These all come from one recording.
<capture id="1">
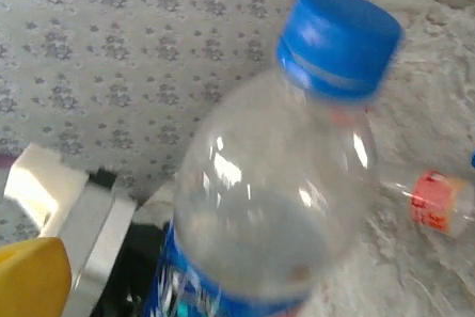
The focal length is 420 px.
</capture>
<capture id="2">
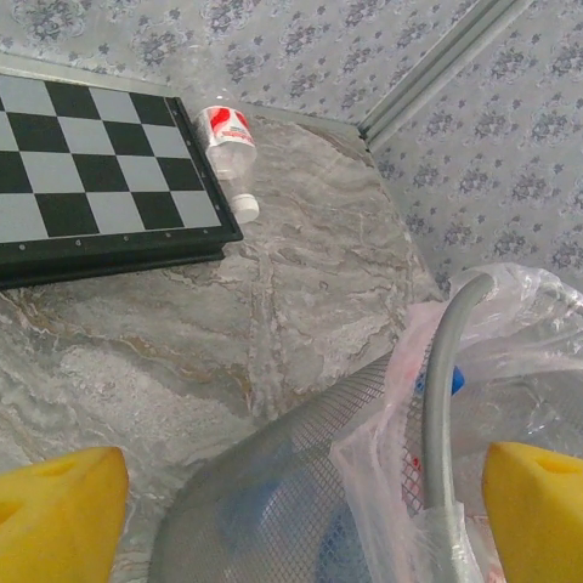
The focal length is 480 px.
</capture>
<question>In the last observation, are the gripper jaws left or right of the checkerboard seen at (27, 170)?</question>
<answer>right</answer>
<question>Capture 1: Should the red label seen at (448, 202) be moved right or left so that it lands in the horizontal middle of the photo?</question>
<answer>left</answer>
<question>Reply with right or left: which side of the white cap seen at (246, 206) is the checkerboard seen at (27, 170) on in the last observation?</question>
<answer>left</answer>
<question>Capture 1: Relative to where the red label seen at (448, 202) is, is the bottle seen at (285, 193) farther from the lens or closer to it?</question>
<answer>closer</answer>
